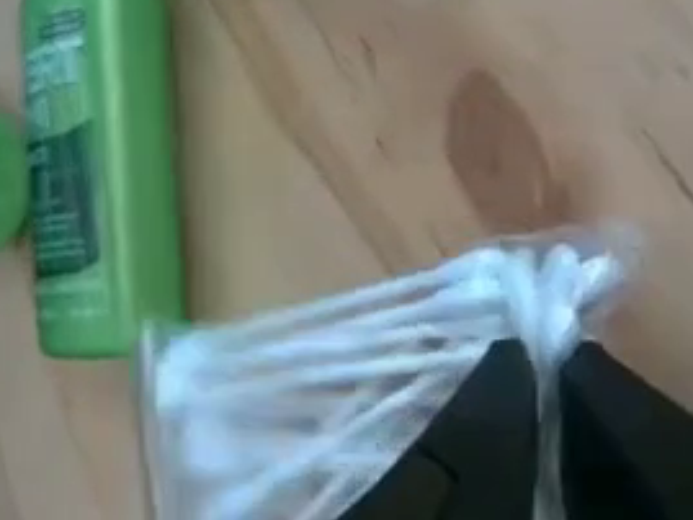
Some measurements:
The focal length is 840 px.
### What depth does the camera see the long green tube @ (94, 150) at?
17.1 centimeters.

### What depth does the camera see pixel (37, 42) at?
18.1 centimeters.

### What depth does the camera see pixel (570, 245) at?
10.1 centimeters.

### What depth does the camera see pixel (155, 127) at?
17.4 centimeters.

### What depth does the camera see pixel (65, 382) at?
23.4 centimeters.

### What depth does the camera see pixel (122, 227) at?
17.0 centimeters.

